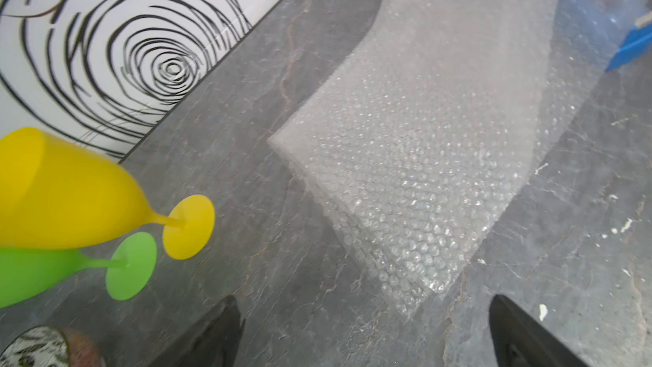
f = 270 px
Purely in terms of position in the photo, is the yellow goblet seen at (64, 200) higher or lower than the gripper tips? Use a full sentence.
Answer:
In the photo, the yellow goblet seen at (64, 200) appears higher than the gripper tips.
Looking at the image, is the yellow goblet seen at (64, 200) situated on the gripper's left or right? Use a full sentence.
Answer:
Relative to the end effector, the yellow goblet seen at (64, 200) falls on the left.
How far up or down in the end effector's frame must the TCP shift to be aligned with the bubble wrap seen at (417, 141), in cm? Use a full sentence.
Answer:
The up/down offset of the bubble wrap seen at (417, 141) from the tool axis, in gripper coordinates, is 3.3 cm down.
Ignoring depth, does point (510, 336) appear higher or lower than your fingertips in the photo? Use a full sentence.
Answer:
Point (510, 336) is lower in the photo.
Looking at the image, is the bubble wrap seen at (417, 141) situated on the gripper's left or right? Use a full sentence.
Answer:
Relative to the end effector, the bubble wrap seen at (417, 141) falls on the right.
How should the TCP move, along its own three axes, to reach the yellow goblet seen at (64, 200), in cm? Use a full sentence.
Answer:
Using the gripper's own axes, the move from the fingertips to the yellow goblet seen at (64, 200) is 21.7 cm left, 2.7 cm down and 9.5 cm forward.
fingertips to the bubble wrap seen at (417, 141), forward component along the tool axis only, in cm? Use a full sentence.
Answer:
Depth-wise, along the approach, the bubble wrap seen at (417, 141) lies in front of the fingers by 20.4 cm.
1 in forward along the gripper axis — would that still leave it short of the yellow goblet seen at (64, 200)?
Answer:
Yes.
